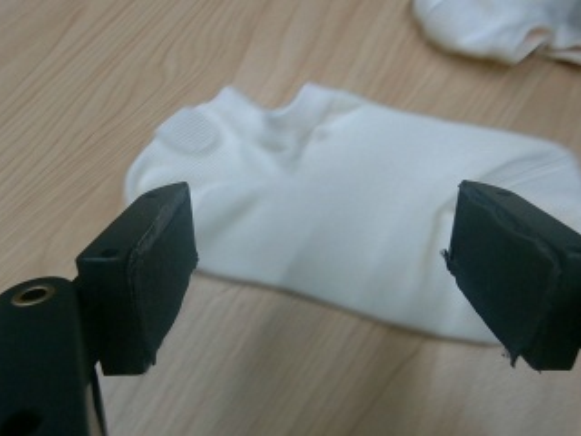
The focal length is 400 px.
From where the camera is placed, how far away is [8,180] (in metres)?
0.17

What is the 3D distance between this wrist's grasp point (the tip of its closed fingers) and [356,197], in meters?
0.04

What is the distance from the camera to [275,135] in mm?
161

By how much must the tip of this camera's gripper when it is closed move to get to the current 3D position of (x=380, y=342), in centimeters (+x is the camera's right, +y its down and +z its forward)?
(2.1, 4.3, 1.4)

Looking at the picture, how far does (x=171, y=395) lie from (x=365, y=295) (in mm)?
68

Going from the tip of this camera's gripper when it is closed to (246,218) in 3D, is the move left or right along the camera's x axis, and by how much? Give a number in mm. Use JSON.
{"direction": "left", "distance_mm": 23}

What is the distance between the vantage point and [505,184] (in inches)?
5.60

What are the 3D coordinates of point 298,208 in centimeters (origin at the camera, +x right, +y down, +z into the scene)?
(0.3, -0.4, 14.6)

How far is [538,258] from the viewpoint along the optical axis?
7.0 cm

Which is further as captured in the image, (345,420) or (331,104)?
(331,104)

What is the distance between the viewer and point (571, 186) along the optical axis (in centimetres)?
13.9

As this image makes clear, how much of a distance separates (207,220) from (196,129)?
38 mm

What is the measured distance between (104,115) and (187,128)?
49mm

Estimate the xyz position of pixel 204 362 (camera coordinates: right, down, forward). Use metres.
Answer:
(-0.027, 0.045, 0.124)

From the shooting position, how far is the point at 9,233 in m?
0.15

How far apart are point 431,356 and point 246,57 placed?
0.497 feet

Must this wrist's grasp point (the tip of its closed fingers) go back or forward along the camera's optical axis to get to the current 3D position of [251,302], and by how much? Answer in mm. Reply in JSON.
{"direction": "forward", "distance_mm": 24}

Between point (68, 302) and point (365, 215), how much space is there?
10.1 centimetres

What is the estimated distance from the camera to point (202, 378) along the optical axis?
0.12 m

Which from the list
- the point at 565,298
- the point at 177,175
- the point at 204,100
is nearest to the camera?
the point at 565,298

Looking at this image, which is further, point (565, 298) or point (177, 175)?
point (177, 175)

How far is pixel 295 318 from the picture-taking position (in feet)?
0.42

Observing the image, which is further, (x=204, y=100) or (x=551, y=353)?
(x=204, y=100)

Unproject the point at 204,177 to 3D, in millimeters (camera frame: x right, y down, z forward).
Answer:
(-34, -16, 154)

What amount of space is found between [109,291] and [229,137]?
103 millimetres

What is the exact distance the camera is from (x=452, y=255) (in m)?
0.10

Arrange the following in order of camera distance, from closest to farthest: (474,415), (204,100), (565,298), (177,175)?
(565,298) → (474,415) → (177,175) → (204,100)
